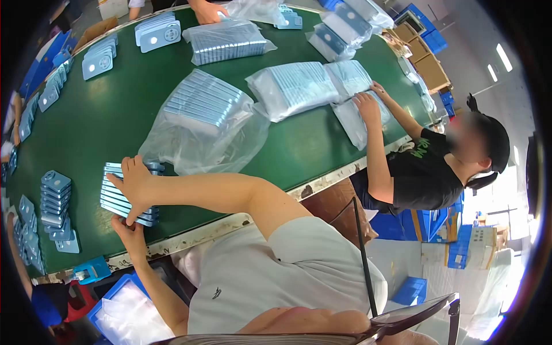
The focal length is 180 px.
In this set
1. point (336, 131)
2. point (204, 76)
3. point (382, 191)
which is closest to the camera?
point (204, 76)

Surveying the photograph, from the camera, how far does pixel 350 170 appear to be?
1.979ft

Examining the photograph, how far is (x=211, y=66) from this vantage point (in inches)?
20.13

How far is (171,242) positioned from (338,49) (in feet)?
3.11

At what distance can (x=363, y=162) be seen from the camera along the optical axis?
650mm

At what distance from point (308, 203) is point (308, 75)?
83.6 centimetres

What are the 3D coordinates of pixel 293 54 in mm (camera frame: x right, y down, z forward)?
(101, -535, 643)

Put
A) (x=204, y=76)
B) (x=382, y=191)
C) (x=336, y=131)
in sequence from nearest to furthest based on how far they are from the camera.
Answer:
(x=204, y=76)
(x=382, y=191)
(x=336, y=131)

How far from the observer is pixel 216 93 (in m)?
0.41

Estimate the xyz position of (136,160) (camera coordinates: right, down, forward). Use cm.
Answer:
(-28.9, -3.4, 30.0)

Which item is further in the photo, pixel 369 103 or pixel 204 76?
pixel 369 103

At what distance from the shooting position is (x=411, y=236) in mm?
916

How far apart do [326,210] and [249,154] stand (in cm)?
69.6

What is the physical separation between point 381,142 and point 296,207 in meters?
0.40

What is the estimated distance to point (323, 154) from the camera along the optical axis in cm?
58.7

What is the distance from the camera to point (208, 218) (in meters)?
0.43

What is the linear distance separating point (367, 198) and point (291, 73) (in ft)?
2.09

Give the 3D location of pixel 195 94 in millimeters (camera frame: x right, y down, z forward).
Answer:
(-192, -208, 388)

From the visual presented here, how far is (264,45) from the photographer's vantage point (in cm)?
51.9

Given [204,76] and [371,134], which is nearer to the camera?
[204,76]

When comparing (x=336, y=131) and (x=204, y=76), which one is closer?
(x=204, y=76)

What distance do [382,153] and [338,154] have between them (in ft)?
0.56

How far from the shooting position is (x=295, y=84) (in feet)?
1.61
